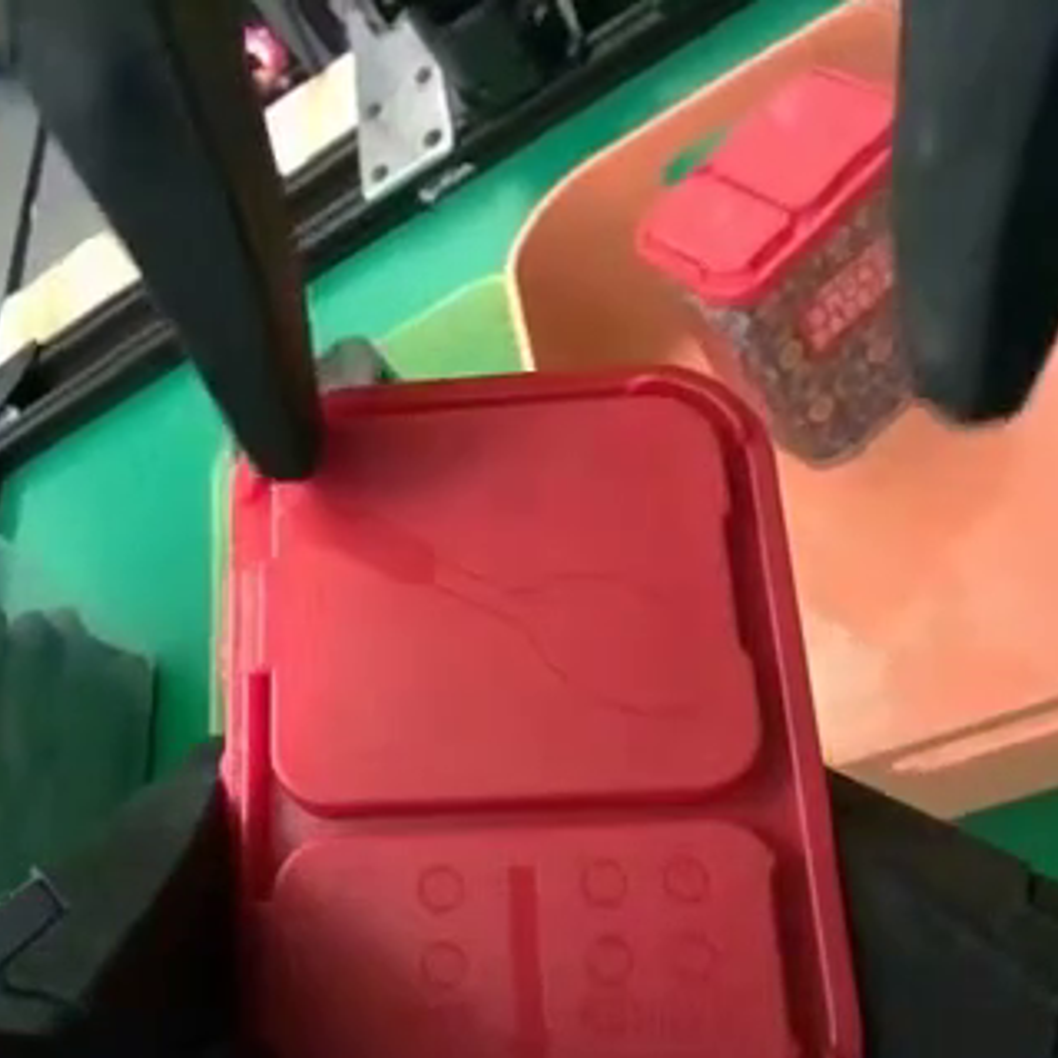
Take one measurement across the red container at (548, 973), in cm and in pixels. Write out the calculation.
Physical size ≈ 4.7 cm
Opposite edges: (230, 787), (824, 774)
Size in pixels = √((824 − 230)² + (787 − 774)²) = 594 px
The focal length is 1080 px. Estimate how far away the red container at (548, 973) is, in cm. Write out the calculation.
Depth = focal length × physical size ÷ size in pixels = 1080 × 4.7 ÷ 594 = 8.5 cm
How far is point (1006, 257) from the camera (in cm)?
7.6
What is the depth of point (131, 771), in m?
0.426
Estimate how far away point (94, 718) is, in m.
0.417
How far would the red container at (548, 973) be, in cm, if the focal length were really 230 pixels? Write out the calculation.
Depth = focal length × physical size ÷ size in pixels = 230 × 4.7 ÷ 594 = 1.8 cm
